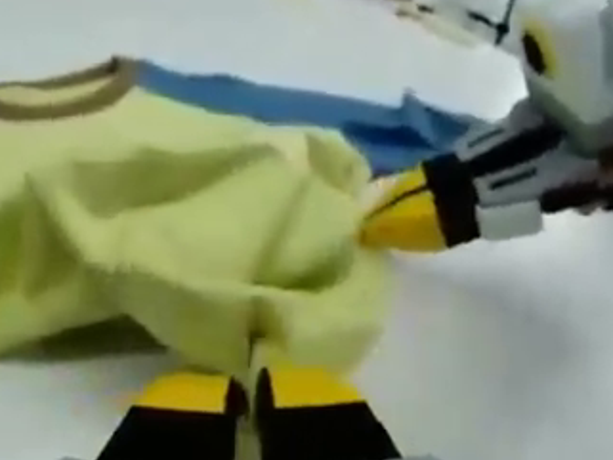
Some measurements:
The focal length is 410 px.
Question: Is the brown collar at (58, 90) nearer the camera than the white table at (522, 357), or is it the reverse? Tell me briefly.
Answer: The white table is closer to the camera.

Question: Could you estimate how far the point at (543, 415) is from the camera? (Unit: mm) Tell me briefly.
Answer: 166 mm.

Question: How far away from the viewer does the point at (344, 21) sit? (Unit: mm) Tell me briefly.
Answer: It's roughly 688 mm from the lens.

